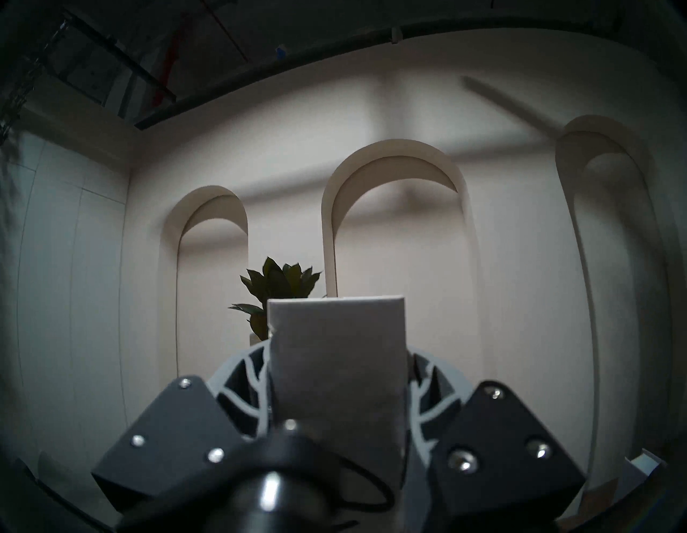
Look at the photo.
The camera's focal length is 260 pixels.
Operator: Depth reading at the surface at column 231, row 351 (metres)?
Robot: 1.72 m, roughly.
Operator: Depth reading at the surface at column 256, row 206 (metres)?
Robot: 1.63 m, roughly.
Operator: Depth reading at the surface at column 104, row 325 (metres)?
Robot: 1.66 m, roughly.
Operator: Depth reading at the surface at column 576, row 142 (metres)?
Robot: 1.33 m, roughly.
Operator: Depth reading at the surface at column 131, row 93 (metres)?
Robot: 2.81 m, roughly.
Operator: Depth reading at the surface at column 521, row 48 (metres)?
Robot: 1.32 m, roughly.
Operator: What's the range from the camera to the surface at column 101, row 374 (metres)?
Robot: Its depth is about 1.56 m.
